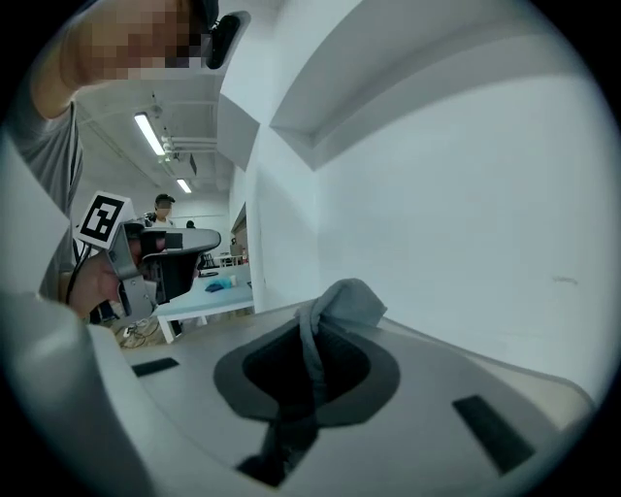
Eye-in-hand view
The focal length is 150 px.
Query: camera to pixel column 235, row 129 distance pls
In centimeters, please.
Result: Roughly 43.9 cm
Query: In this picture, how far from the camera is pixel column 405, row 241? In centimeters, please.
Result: Roughly 24.4 cm
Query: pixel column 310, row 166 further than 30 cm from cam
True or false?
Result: True
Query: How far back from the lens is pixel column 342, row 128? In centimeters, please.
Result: Roughly 33.0 cm
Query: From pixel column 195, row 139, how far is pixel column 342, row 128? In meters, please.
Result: Roughly 2.720 m
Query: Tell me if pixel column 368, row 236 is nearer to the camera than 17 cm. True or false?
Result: False
